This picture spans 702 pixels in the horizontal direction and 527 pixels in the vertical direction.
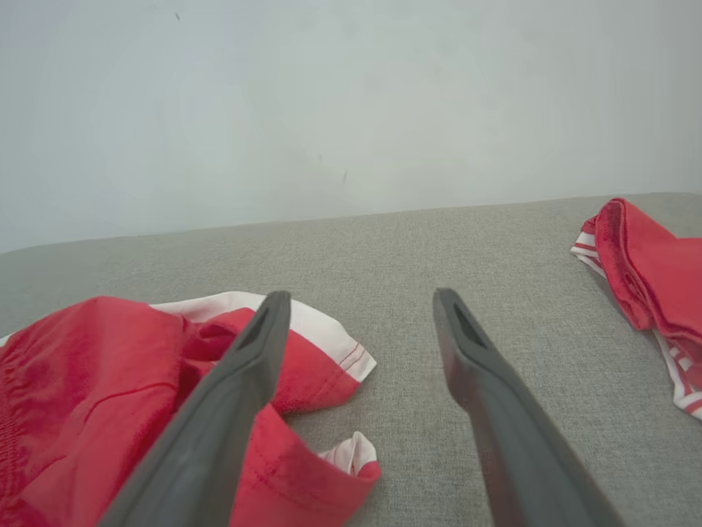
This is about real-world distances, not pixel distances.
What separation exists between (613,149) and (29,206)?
0.999m

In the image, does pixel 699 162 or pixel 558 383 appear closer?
pixel 558 383

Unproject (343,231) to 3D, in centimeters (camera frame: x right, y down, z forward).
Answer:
(-0.8, -3.5, 39.2)

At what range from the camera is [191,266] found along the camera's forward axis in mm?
362

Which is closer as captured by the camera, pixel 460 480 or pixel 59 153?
pixel 460 480

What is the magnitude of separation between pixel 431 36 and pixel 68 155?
0.612 meters

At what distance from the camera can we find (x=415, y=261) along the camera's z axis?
0.999 ft

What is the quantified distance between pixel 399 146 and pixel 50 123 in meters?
0.567

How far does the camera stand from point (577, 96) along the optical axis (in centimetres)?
46.3

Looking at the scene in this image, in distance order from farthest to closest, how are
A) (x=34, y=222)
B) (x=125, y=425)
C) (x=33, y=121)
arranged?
(x=34, y=222), (x=33, y=121), (x=125, y=425)

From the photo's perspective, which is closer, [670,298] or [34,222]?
[670,298]

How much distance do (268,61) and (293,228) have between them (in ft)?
0.843

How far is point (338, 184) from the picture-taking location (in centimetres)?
57.7

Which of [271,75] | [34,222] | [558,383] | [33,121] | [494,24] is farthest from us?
[34,222]

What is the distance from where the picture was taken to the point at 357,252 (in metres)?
0.333

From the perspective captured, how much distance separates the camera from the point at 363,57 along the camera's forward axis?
0.488 m

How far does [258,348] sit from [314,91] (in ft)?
1.654

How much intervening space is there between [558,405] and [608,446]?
0.092 ft

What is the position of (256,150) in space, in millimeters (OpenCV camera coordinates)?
(-145, -174, 572)

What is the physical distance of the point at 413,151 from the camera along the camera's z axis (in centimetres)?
53.5

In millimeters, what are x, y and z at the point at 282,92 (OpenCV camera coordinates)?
(-96, -241, 525)

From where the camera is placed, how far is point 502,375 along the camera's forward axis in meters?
0.074

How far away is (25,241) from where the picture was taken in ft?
2.419
